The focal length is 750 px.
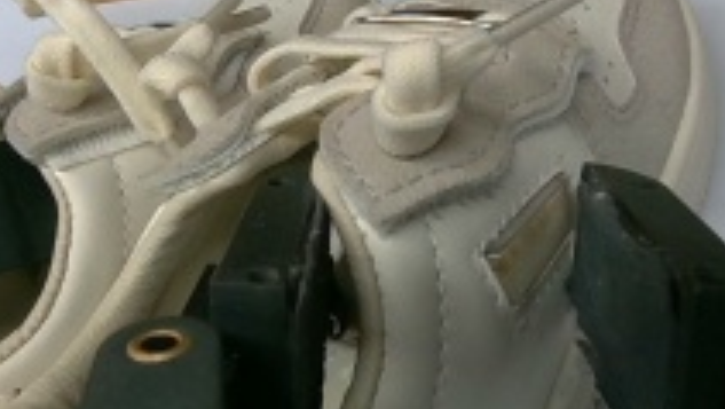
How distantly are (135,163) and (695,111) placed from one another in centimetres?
9.6

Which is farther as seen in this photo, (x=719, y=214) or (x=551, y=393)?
(x=719, y=214)

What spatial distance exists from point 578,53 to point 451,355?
0.214ft

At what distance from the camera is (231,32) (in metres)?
0.165

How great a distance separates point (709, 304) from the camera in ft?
0.217

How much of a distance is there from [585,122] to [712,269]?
52 mm

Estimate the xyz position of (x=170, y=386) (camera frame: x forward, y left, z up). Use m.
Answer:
(0.064, 0.016, -0.015)

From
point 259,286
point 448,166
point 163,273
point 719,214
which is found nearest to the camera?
point 259,286

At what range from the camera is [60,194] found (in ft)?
0.414

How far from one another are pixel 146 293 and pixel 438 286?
0.049 meters

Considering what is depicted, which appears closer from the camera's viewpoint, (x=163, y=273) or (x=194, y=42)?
(x=163, y=273)

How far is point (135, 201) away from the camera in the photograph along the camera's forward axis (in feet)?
0.405

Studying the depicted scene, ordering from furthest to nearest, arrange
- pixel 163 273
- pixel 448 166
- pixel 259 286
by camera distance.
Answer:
pixel 163 273
pixel 448 166
pixel 259 286

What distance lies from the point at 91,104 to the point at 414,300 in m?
0.081

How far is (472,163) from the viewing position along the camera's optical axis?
93 mm

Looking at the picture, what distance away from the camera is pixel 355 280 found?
0.286 ft

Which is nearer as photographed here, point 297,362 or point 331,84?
point 297,362

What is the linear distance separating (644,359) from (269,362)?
0.037 meters

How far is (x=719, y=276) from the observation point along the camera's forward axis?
6.8cm

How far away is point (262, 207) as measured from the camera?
89 millimetres

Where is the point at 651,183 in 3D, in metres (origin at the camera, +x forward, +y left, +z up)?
(0.091, -0.036, 0.003)

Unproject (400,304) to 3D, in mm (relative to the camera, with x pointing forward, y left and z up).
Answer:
(85, -4, -11)

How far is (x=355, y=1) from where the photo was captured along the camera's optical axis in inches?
7.24
